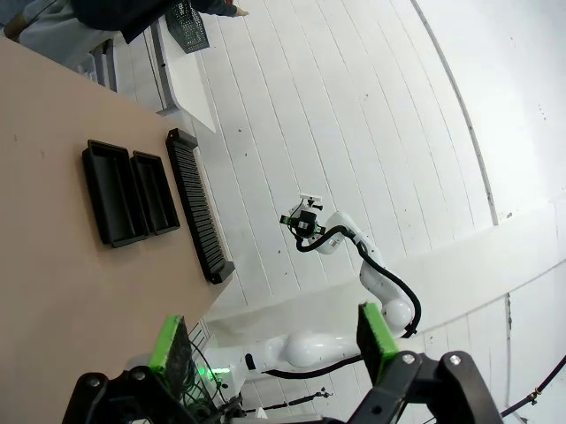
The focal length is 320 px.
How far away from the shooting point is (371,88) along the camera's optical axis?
201.0cm

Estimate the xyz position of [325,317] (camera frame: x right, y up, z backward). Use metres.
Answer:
(0.291, -0.678, -2.041)

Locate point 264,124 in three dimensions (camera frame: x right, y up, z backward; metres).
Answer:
(-0.109, 0.600, -2.058)

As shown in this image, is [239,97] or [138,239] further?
[239,97]

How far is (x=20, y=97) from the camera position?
0.326 m

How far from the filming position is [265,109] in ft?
6.734

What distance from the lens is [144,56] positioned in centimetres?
211.6

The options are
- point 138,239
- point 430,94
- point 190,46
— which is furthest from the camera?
point 430,94

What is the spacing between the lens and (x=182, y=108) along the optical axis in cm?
116.7

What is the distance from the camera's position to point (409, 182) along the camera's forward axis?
2010 mm

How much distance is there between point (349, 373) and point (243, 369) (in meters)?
1.447

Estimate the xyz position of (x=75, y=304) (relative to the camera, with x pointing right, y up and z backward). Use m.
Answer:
(-0.285, -0.123, -0.368)

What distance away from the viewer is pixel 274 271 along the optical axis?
2.095 m

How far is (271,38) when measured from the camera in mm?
2028

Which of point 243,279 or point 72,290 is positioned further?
point 243,279

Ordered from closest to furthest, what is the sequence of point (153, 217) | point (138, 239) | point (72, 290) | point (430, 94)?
point (72, 290) < point (138, 239) < point (153, 217) < point (430, 94)

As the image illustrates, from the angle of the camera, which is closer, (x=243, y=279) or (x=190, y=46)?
(x=190, y=46)

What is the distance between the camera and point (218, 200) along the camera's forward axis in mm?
2114

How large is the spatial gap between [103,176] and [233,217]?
1585 mm

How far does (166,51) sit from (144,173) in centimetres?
72.4

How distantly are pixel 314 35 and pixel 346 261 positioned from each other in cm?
158.9

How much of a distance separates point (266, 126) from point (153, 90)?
0.921m

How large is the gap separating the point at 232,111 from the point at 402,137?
1.167 m
